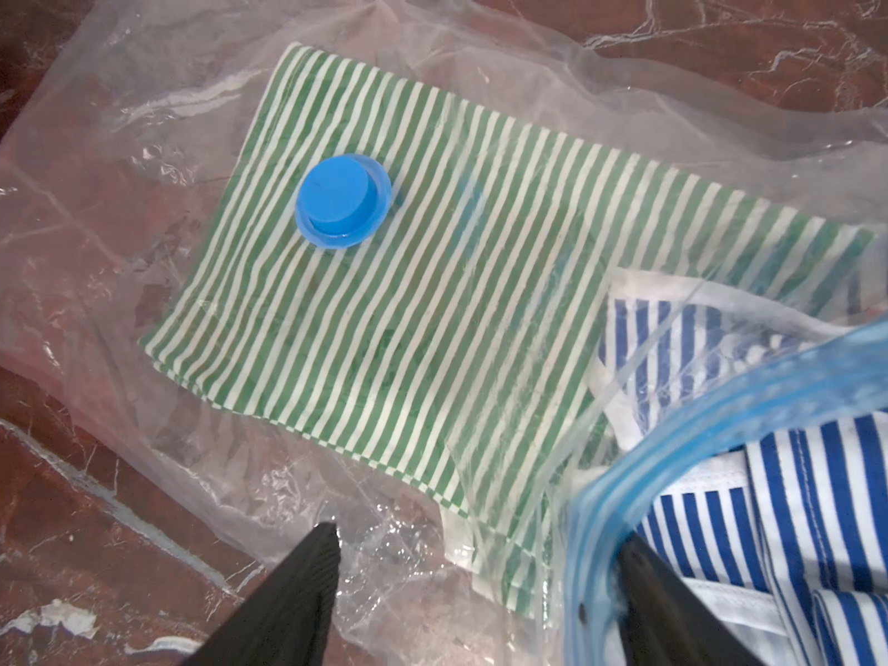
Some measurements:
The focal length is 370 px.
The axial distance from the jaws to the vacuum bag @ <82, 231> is 158 millimeters.
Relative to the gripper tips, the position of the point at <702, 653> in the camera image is lower.
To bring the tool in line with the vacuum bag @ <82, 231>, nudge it left.
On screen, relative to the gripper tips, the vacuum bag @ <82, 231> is higher.
